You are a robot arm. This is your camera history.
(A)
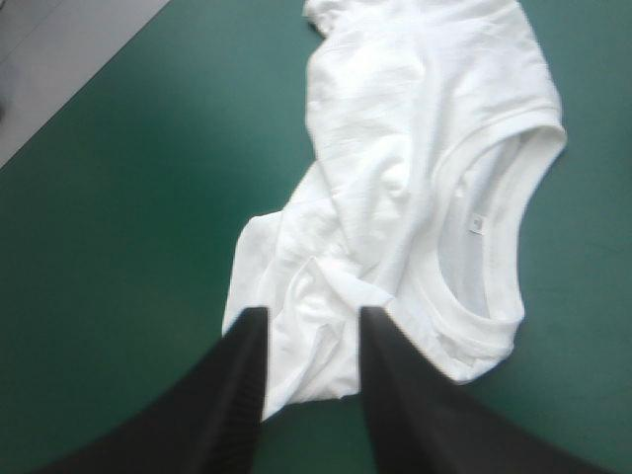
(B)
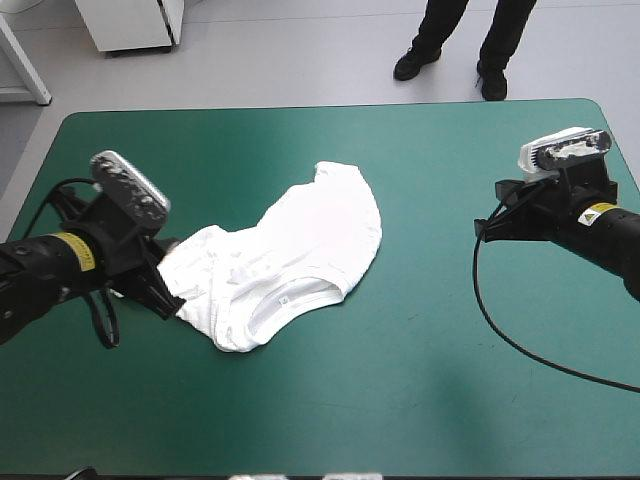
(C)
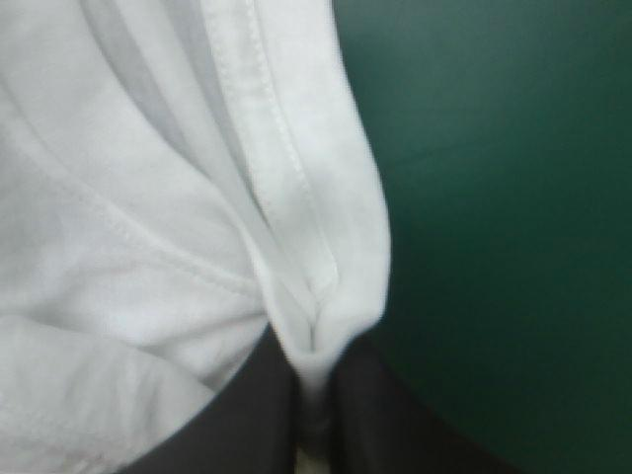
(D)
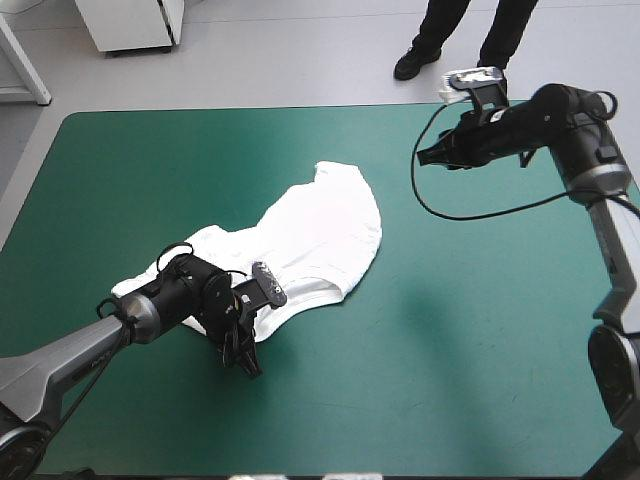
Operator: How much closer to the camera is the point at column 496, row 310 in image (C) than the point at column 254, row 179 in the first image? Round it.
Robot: 38 cm
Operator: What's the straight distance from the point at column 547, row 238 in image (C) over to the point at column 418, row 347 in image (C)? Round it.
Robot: 4 cm
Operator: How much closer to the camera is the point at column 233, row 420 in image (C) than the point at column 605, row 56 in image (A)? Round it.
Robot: 33 cm
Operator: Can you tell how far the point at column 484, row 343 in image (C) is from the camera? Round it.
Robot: 12 cm
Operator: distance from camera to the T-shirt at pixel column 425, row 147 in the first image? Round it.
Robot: 42 cm
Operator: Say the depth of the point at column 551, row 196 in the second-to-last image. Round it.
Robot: 11 cm
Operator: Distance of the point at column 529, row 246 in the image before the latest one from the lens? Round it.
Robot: 11 cm
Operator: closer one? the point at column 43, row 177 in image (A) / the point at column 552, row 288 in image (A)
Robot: the point at column 552, row 288 in image (A)
